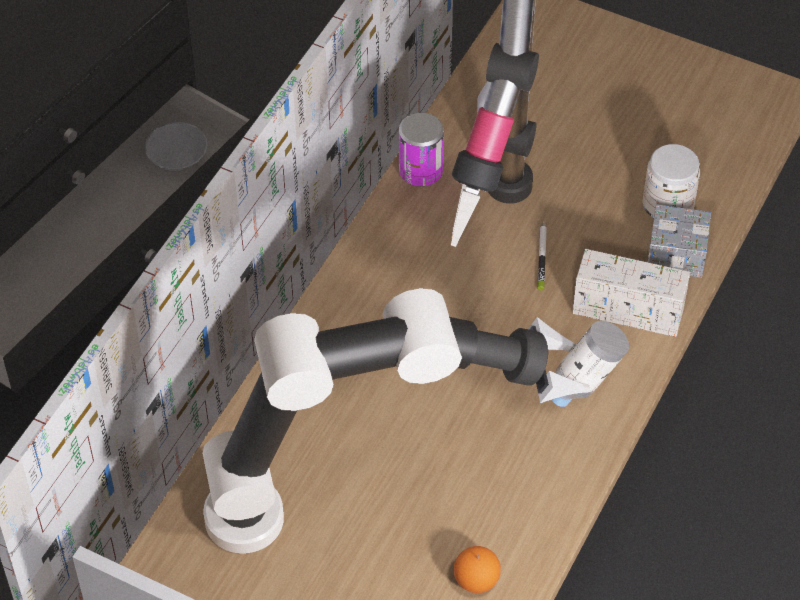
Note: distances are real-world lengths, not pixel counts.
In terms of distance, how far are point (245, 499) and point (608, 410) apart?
0.61 metres

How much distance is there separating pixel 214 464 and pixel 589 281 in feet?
2.23

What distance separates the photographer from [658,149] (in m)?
3.37

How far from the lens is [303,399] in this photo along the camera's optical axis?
9.096 ft

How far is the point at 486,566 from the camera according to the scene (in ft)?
9.71

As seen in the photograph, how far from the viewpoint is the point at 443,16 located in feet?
12.75

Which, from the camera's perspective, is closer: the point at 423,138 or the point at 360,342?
the point at 360,342

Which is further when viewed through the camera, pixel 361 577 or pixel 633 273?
pixel 633 273

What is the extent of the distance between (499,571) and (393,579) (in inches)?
6.24

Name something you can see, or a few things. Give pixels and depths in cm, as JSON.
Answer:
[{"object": "box", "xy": [680, 238], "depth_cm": 330.9}]

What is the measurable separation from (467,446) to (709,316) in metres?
1.13

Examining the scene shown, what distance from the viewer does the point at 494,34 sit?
3.67m

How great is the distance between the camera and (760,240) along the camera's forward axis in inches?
167.53

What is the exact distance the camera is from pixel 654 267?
3.24 m

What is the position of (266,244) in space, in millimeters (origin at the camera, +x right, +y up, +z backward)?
(-225, 94, -3481)

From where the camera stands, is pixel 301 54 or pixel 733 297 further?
pixel 301 54

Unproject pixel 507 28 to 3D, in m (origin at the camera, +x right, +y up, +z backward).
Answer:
(0.157, 0.396, -3.013)

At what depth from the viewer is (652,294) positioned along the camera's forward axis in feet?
10.52
